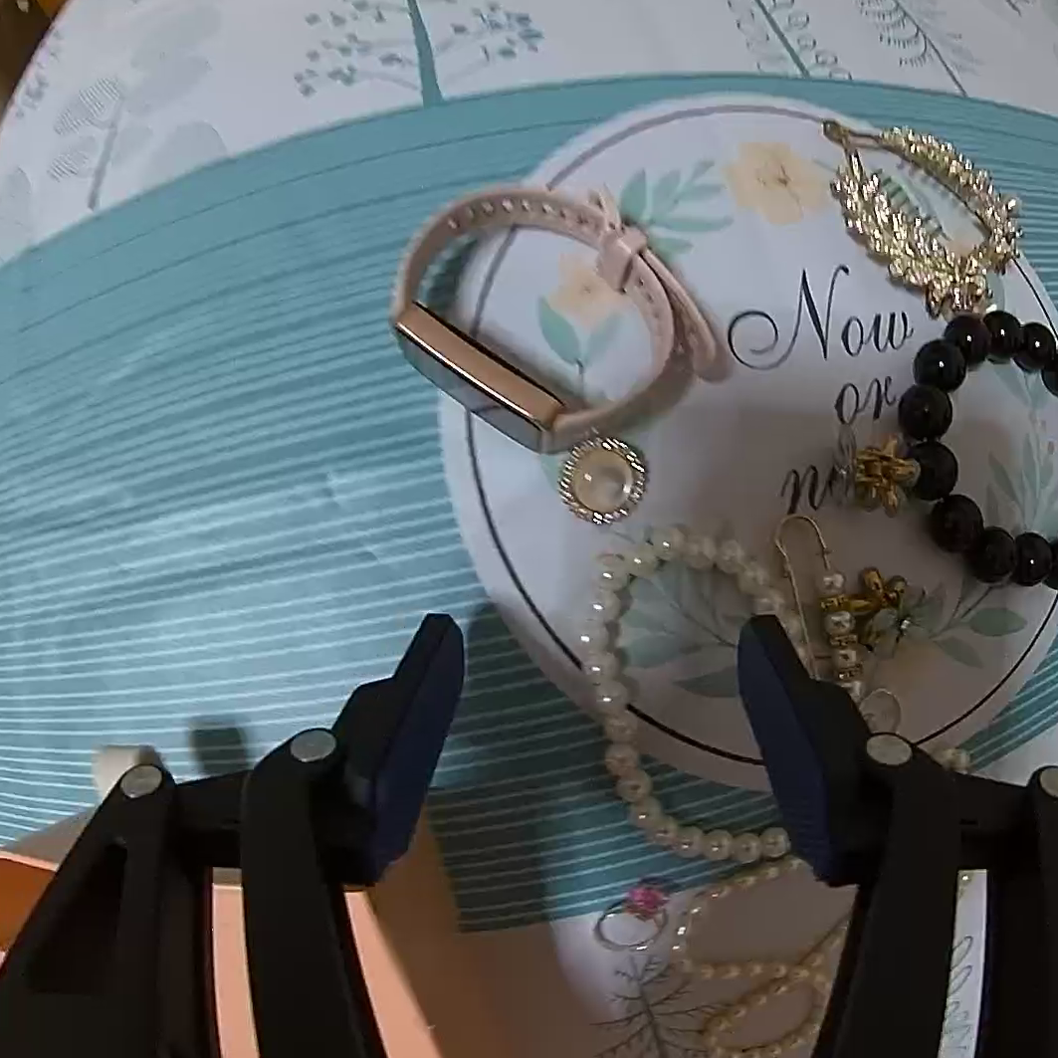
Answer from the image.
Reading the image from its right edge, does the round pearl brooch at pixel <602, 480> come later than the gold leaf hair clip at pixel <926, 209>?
yes

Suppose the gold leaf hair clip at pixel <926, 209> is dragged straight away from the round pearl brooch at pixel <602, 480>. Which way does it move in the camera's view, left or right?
right

